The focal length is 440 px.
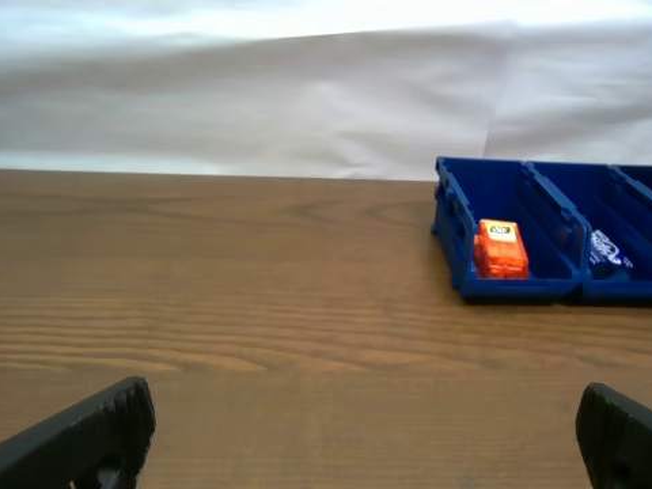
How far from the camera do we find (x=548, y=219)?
0.401 metres

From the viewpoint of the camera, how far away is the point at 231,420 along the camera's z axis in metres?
0.288

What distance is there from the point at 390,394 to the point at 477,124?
15.94 inches

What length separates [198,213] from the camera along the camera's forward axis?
1.728 feet

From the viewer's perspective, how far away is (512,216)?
47.4 centimetres

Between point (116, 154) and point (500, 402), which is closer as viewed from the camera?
point (500, 402)

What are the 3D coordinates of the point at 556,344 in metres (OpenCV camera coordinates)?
(0.188, 0.081, 0.345)

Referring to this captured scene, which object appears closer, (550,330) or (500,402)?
(500,402)

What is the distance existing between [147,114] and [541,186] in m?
0.484

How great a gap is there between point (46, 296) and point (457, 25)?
50.9 cm

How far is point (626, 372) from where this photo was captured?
31.9 centimetres

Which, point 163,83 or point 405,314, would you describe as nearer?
point 405,314

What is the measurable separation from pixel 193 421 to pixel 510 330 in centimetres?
25.3

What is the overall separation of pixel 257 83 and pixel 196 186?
156mm

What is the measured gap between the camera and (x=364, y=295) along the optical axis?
399mm

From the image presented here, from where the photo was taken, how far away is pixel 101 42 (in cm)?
54.3

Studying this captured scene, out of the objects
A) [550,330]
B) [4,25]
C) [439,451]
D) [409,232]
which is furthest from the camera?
[4,25]

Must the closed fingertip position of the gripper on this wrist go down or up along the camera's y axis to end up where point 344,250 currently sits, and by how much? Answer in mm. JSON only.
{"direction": "up", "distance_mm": 30}

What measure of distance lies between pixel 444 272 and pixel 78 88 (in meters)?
0.502

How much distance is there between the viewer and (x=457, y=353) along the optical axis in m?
0.338

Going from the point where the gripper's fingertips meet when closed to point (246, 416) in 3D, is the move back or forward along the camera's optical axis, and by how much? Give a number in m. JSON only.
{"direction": "forward", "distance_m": 0.194}

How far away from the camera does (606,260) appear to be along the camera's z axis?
395 millimetres

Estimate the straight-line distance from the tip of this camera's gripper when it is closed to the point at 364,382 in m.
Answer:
0.228

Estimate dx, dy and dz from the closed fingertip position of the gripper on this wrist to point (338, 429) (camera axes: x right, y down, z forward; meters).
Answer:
(0.002, 0.083, 0.185)

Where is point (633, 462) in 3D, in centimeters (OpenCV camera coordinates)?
(5.1, 3.6, 6.9)

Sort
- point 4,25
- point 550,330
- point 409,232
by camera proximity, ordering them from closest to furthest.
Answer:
point 550,330 < point 409,232 < point 4,25

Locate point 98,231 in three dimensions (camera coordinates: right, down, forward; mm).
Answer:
(-243, -14, 488)
